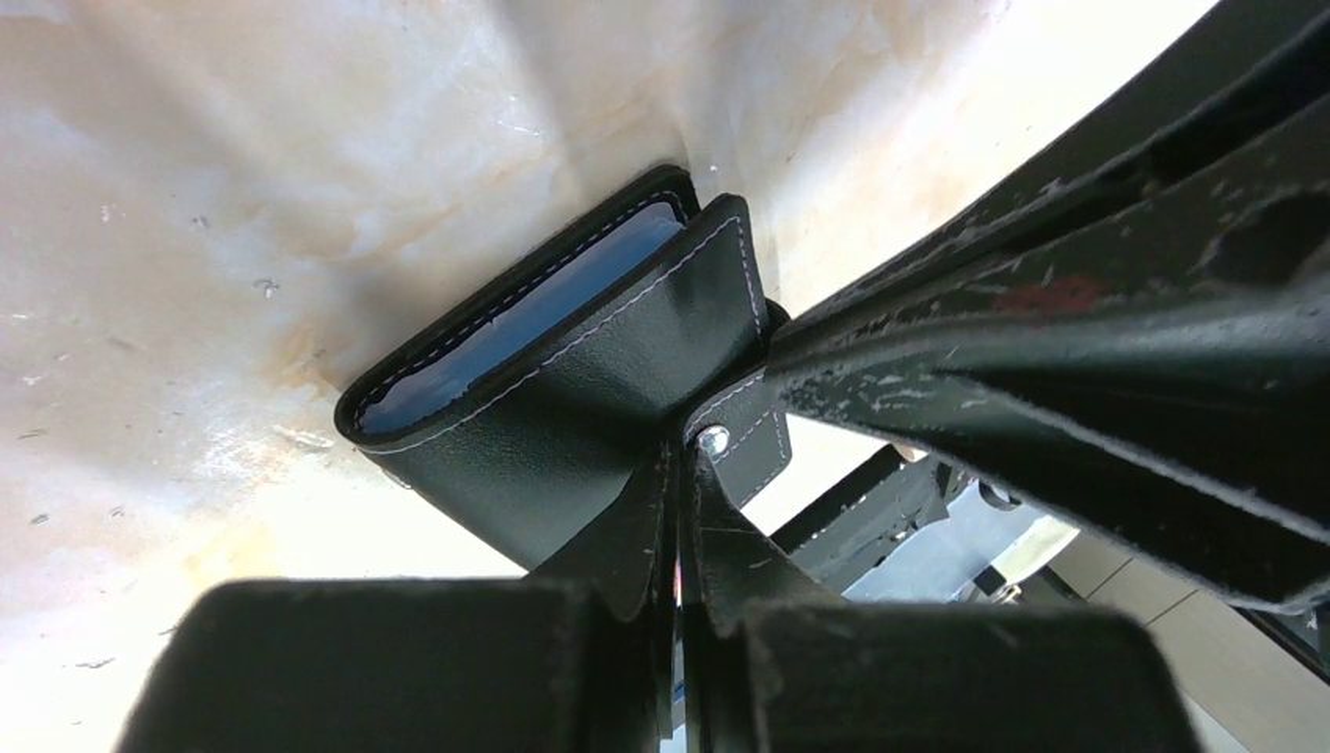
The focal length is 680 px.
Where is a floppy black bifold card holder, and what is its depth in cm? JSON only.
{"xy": [510, 411], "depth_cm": 11.5}
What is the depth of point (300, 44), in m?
0.08
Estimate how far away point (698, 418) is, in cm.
14.4
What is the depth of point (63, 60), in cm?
6.7
